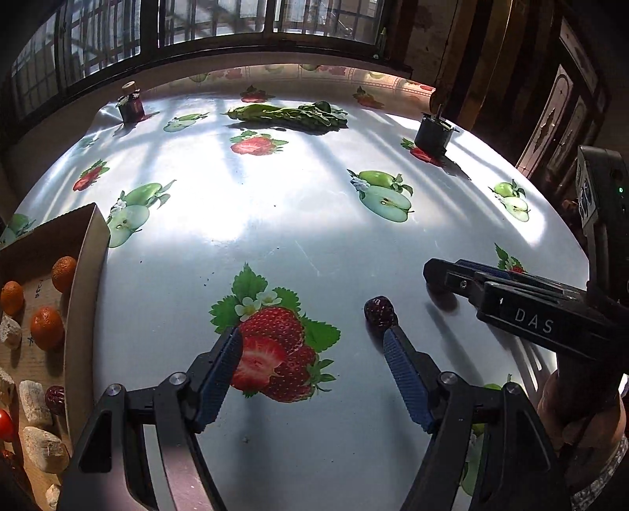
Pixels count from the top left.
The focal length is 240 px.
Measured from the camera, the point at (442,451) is 4cm away.
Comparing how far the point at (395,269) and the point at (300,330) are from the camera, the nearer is the point at (300,330).
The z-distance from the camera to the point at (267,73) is 42cm.
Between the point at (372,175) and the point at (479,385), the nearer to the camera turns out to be the point at (479,385).
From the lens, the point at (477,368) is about 14cm away.
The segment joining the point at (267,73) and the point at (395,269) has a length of 53cm.
